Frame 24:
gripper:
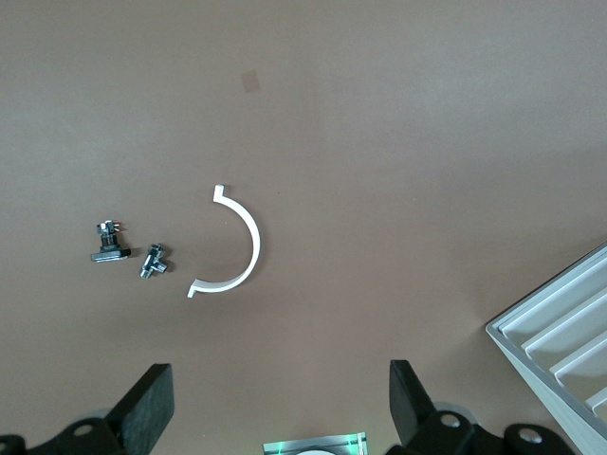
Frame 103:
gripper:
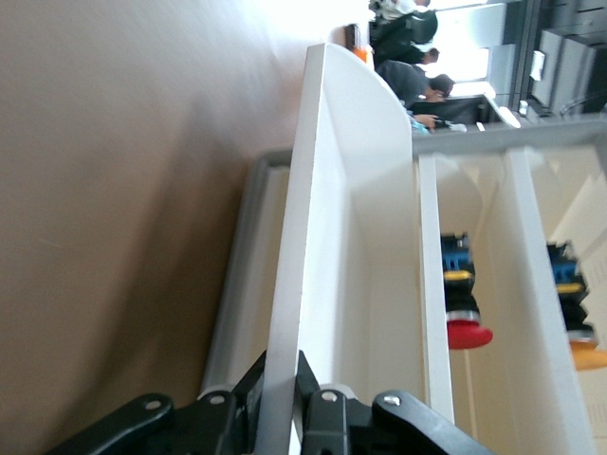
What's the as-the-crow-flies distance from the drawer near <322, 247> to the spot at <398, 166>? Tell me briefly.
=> Somewhere around 10.1 centimetres.
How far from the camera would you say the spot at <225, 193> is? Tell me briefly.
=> Close to 28.5 centimetres.
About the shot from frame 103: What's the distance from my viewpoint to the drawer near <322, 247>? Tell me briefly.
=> About 25.2 centimetres from the camera.
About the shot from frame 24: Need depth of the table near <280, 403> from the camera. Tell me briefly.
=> Estimated at 67.1 centimetres.
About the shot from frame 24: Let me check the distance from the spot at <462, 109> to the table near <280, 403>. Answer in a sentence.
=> It's about 59.0 centimetres.
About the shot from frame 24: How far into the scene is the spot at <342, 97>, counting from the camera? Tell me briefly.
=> 56.1 centimetres, roughly.
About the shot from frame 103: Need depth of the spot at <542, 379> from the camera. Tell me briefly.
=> About 21.3 centimetres from the camera.
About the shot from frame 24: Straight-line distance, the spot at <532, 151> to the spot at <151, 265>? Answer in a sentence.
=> They're about 63.9 centimetres apart.
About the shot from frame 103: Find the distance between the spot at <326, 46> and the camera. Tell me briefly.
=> 23.3 centimetres, roughly.
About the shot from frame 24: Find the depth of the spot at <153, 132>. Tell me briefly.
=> Approximately 57.6 centimetres.
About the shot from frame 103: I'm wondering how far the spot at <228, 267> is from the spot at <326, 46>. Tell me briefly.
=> Best guess: 17.2 centimetres.
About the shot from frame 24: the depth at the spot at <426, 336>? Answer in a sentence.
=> I'd say 63.8 centimetres.
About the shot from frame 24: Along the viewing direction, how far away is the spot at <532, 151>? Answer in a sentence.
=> The spot at <532, 151> sits about 57.2 centimetres away.
